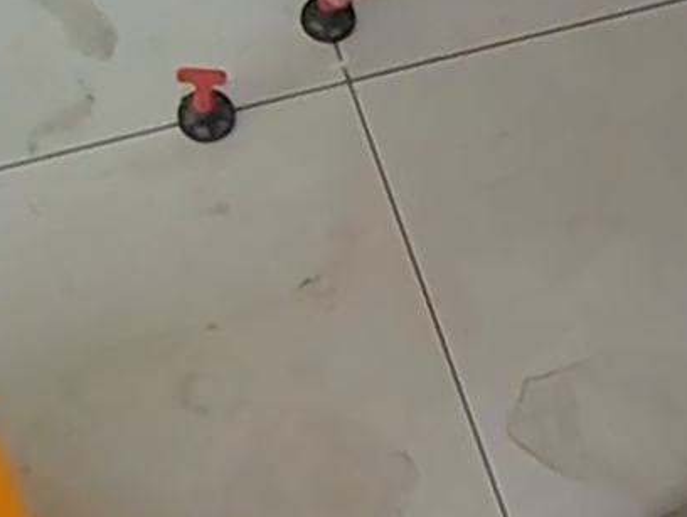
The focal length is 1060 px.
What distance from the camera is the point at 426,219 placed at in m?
0.564

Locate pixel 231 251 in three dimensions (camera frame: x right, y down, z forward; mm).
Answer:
(-58, -3, 548)

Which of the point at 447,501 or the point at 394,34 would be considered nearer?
the point at 447,501

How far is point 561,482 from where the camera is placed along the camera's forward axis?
523 mm

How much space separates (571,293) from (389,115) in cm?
13.7

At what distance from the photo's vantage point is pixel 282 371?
20.70 inches

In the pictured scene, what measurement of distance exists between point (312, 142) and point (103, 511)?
0.220 metres

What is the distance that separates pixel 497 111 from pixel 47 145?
245 millimetres

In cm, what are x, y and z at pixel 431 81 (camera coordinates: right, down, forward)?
(4.9, -9.8, 59.4)

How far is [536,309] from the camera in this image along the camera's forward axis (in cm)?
55.5

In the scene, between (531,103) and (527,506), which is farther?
(531,103)

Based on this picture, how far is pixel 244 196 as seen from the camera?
1.840ft

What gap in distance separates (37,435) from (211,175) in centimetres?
16.1

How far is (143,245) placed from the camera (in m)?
0.544

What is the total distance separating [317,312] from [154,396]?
0.302 ft

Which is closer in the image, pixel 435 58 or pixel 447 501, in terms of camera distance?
pixel 447 501

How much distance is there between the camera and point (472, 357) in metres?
0.541

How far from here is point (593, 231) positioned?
1.882ft

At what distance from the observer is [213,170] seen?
0.563 meters

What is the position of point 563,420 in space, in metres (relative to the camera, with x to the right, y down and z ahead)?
(0.109, 0.080, 0.533)

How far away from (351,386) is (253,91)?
0.564 feet
